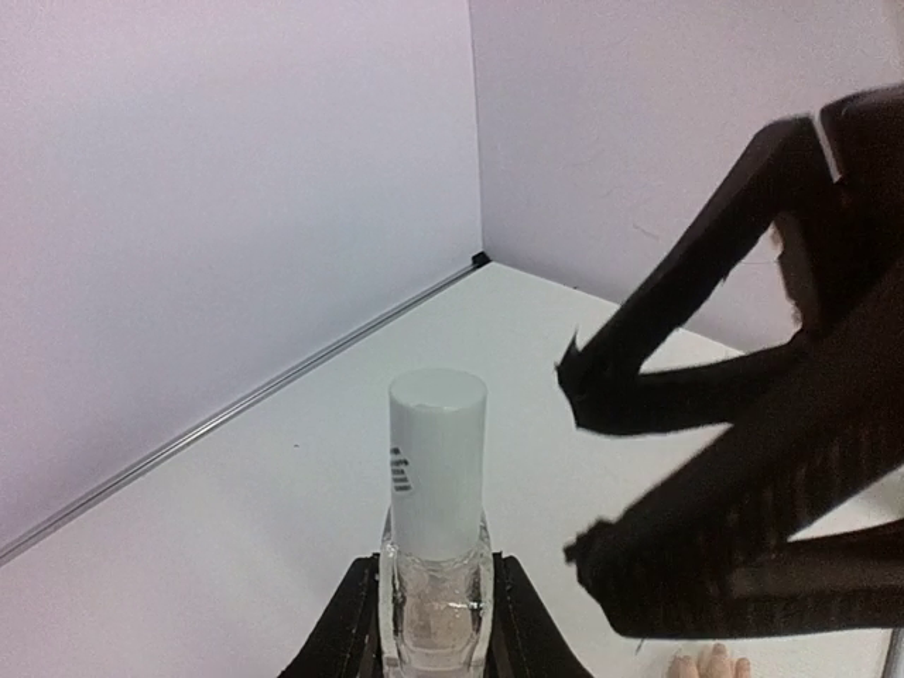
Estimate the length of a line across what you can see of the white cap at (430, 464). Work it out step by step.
Physical size ≈ 1.5 cm
Edges: (390, 464), (482, 464)
Size in pixels = 482 - 390 = 92 px
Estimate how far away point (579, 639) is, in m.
0.301
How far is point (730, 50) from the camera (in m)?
0.443
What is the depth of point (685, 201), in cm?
57.6
